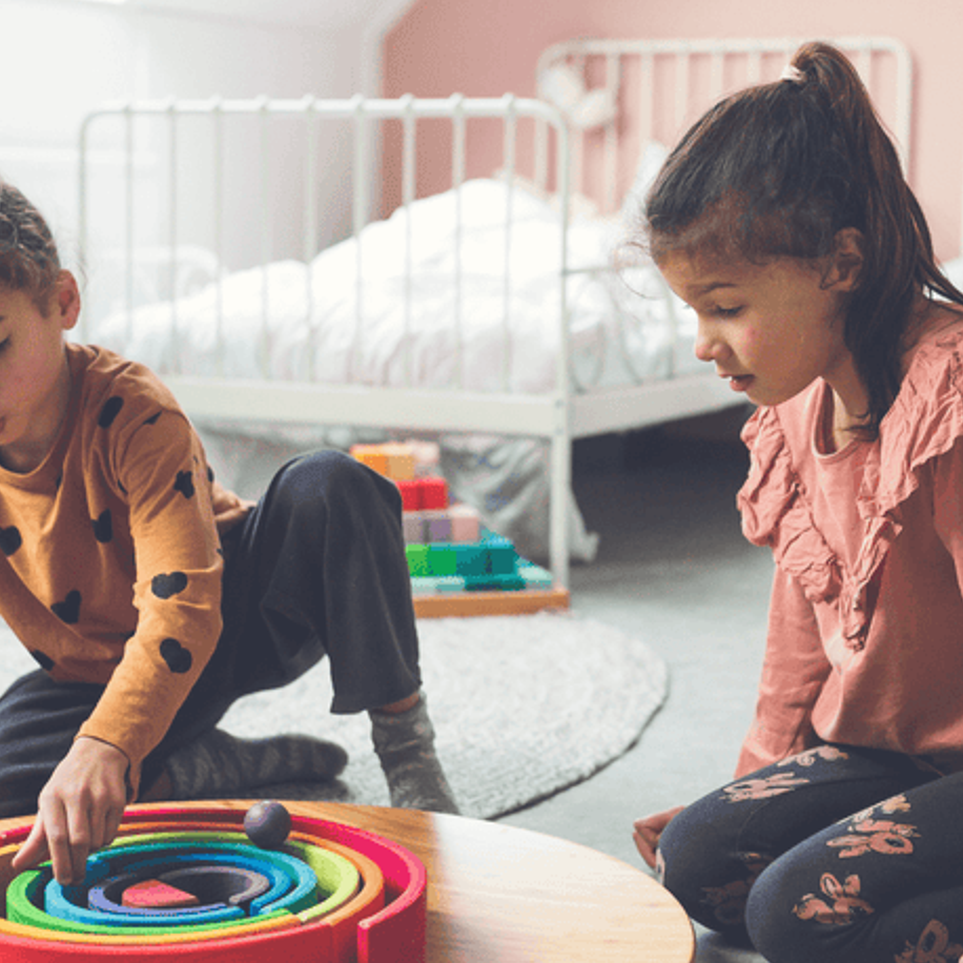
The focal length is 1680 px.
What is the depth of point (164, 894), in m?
1.08
